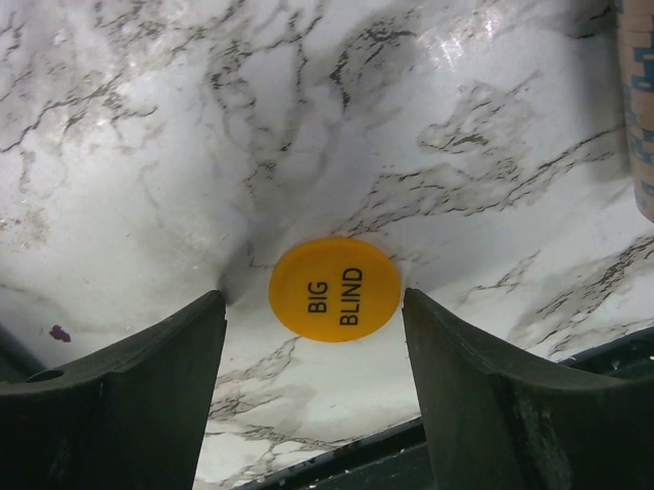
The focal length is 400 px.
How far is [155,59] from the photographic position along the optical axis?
105mm

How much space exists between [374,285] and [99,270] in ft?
0.328

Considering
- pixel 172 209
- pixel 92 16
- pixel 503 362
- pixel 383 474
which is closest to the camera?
pixel 503 362

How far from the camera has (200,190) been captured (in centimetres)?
12.7

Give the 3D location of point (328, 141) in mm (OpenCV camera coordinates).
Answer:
(0, -32, 119)

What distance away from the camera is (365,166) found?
0.406 ft

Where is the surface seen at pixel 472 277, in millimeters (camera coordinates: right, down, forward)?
(53, 11, 150)

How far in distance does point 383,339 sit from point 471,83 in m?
0.103

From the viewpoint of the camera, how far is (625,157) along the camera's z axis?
12.4cm

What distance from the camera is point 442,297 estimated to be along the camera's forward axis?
0.509 ft

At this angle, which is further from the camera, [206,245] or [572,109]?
[206,245]

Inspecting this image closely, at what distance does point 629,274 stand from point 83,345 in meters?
0.221

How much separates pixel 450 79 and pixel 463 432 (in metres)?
0.089

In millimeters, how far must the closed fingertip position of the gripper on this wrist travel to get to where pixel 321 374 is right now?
48

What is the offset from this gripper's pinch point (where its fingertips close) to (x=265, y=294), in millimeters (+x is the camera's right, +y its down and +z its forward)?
(-19, -2, 3)

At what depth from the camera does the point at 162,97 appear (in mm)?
111

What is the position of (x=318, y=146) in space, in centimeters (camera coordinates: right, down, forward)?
(-0.4, -3.0, 12.0)

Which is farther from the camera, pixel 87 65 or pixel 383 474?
pixel 383 474

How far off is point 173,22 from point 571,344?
0.190 meters

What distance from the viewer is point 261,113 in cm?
11.4

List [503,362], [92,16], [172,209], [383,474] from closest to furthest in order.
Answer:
[503,362], [92,16], [172,209], [383,474]

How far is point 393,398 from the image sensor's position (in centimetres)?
19.2

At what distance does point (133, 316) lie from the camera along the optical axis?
0.518 feet

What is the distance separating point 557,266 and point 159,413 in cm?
14.0

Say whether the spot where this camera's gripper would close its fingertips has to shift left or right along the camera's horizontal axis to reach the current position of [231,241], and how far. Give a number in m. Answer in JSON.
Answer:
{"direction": "left", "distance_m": 0.028}

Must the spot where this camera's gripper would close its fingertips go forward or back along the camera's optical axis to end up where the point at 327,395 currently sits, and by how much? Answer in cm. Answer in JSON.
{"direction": "forward", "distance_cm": 4.0}
